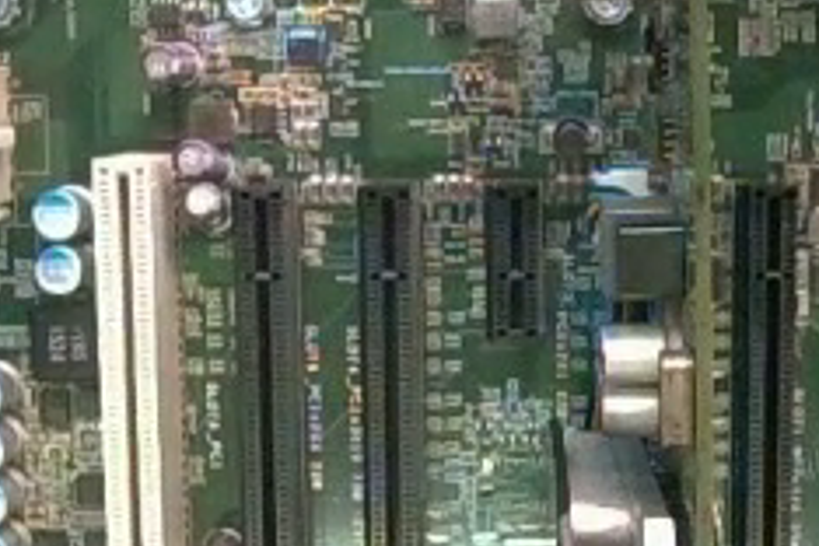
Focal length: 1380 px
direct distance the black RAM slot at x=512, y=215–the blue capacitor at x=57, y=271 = 7.4 cm
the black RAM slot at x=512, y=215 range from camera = 22.2 cm
